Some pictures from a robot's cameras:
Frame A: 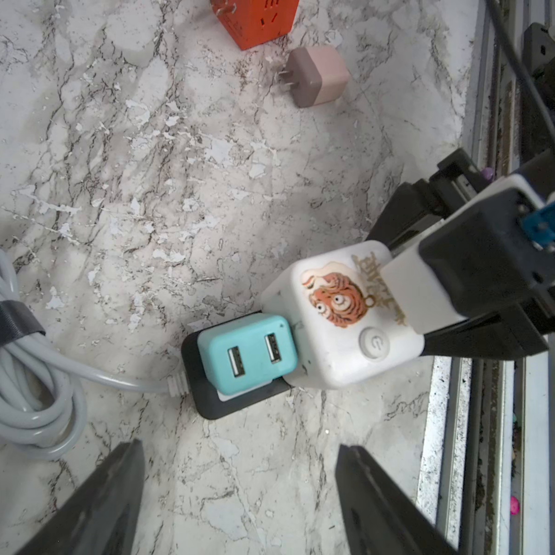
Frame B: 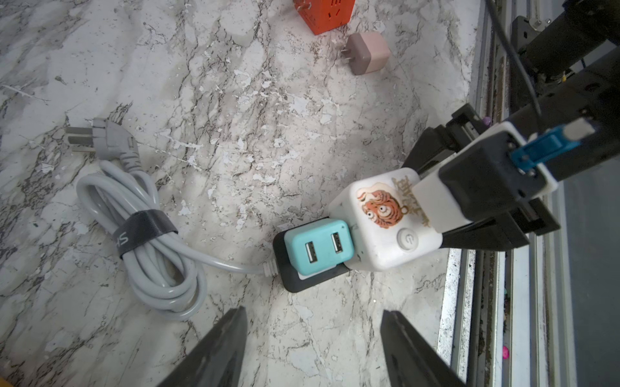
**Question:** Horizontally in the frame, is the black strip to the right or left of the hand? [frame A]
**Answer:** Left

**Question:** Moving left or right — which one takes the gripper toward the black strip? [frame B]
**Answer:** Left

